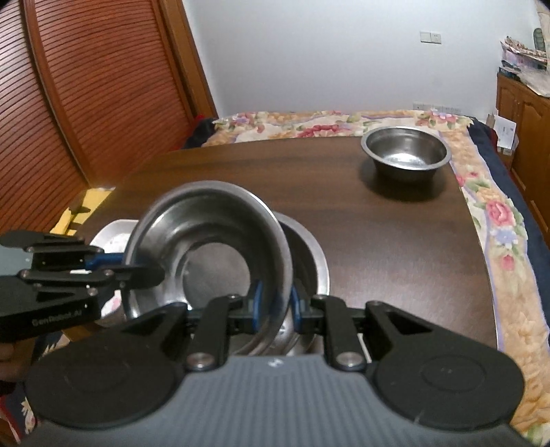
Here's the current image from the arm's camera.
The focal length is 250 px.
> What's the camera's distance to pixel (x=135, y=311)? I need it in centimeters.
The z-distance from the camera to pixel (x=135, y=311) is 14.6 cm.
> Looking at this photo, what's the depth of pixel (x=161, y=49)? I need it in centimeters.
Measured from the camera, pixel (x=161, y=49) is 97.4 cm away.
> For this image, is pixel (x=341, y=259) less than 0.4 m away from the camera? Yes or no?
yes
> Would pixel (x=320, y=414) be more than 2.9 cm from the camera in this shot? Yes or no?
yes
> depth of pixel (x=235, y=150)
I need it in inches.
From the viewpoint of this photo, pixel (x=235, y=150) is 19.3 in away.
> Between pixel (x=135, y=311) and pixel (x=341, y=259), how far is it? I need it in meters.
The distance of pixel (x=341, y=259) from pixel (x=135, y=311) is about 0.187 m.
